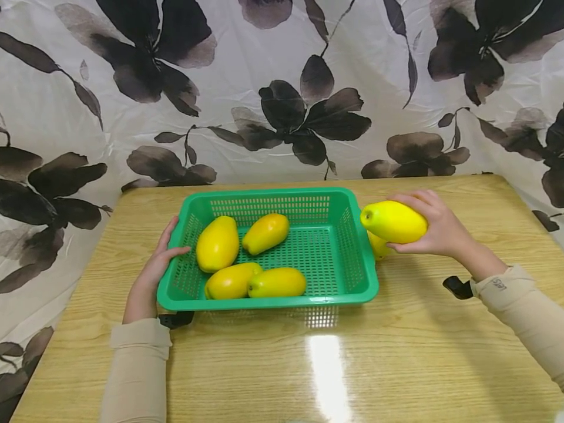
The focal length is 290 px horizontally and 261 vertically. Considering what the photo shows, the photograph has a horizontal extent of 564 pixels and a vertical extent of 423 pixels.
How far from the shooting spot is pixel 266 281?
1.571ft

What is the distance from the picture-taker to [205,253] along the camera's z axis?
525 mm

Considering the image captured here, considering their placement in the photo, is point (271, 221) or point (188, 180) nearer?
point (271, 221)

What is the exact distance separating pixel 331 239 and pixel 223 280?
24.5 centimetres

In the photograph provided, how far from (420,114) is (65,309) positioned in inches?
31.68

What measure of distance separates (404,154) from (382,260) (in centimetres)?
29.8

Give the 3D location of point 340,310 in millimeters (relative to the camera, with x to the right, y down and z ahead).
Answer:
(109, 206, 532)

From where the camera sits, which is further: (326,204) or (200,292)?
(326,204)

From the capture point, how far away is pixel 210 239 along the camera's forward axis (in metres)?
0.55

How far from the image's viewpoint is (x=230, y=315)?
20.84 inches

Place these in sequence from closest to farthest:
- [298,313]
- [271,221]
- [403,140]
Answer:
[298,313], [271,221], [403,140]

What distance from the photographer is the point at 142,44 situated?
48.7 centimetres

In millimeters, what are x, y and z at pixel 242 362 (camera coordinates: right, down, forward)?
(-64, 276, 471)

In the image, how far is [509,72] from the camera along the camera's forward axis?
0.48 meters

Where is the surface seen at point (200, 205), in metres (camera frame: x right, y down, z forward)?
(-0.170, -0.014, 0.600)

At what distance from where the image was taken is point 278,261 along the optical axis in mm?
586

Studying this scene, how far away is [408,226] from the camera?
41.1 centimetres

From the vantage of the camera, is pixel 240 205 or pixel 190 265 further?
pixel 240 205

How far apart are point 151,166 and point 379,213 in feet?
1.92

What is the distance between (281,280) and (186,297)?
6.65 inches

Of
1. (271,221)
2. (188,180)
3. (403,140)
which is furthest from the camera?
(188,180)

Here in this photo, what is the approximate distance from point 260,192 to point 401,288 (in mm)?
350

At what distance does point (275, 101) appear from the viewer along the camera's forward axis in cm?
56.8
